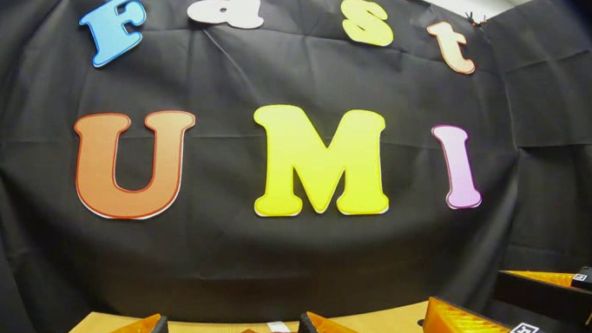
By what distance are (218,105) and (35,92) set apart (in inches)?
22.75

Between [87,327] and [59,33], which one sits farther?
[59,33]

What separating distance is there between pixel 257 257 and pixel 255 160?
0.855ft

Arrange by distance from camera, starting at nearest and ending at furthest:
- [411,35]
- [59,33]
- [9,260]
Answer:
[9,260]
[59,33]
[411,35]

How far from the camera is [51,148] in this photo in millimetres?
524

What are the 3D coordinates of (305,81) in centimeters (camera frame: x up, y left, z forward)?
(27.0, -3.6, 74.4)

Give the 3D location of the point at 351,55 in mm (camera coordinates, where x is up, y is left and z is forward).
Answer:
(394, -186, 801)

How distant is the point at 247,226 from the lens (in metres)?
0.615

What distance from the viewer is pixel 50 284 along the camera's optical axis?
18.35 inches

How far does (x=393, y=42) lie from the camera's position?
0.868 meters

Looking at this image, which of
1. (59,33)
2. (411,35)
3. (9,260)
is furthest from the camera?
(411,35)

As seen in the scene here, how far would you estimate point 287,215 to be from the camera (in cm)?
64.9

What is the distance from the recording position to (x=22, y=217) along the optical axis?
1.508 ft

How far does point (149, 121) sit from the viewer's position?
24.28 inches

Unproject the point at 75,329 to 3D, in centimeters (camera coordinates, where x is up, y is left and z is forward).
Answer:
(-44.4, 52.3, 40.3)

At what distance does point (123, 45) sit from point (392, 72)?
0.828 metres

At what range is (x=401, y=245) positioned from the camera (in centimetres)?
71.0

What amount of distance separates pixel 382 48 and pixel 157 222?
3.003 feet

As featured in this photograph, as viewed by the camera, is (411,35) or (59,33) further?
(411,35)

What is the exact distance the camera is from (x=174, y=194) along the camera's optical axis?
1.949 feet

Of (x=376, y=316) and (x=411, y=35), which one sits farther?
(x=411, y=35)

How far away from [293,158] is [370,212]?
253 millimetres

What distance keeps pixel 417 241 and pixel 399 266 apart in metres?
0.095
